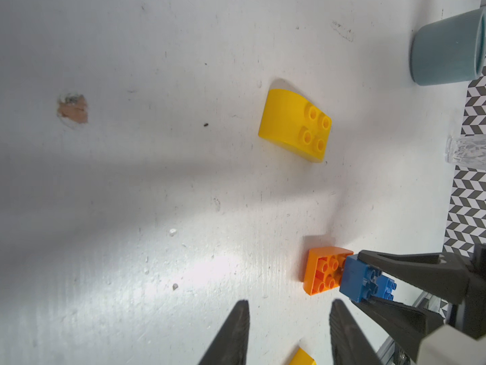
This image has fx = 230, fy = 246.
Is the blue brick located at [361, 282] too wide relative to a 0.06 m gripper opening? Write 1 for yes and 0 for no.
0
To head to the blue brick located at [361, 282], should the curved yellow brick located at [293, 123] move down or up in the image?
Down.
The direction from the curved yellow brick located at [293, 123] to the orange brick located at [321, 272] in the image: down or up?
Down.
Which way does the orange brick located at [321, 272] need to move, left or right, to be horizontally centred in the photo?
Left.
